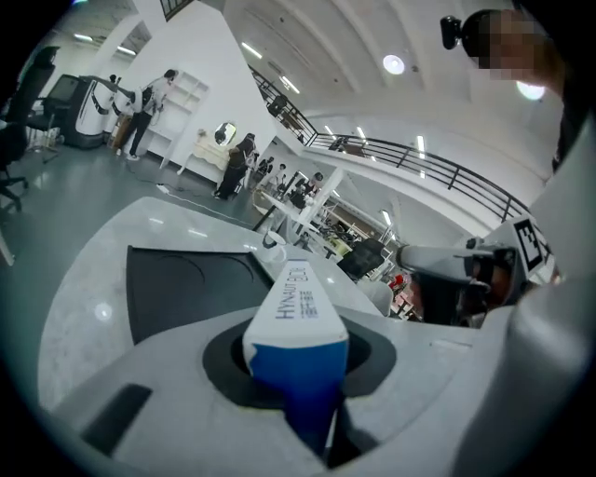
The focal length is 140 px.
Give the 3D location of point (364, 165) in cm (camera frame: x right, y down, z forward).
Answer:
(171.5, -178.5, 319.2)

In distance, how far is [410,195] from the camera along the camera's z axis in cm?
238.3

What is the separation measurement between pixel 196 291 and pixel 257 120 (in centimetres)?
390.9

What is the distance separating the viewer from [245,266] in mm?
280

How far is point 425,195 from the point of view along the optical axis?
2165 millimetres

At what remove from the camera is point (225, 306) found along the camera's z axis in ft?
0.587

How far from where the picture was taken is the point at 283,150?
5487 mm

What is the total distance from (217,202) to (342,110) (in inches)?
247.27

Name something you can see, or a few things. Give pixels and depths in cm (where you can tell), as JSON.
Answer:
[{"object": "carton", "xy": [296, 320]}, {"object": "black box", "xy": [177, 289], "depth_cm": 14.7}]

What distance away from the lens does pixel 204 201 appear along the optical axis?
7.100 feet

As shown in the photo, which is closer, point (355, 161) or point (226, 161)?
point (226, 161)

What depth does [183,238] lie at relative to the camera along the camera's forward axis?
31.3 centimetres

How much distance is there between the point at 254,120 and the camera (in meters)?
2.717

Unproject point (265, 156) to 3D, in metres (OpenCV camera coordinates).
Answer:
(-1.304, -3.252, 5.276)

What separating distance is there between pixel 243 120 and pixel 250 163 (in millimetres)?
1246

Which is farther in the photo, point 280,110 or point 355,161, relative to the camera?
point 280,110

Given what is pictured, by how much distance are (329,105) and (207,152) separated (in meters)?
6.179
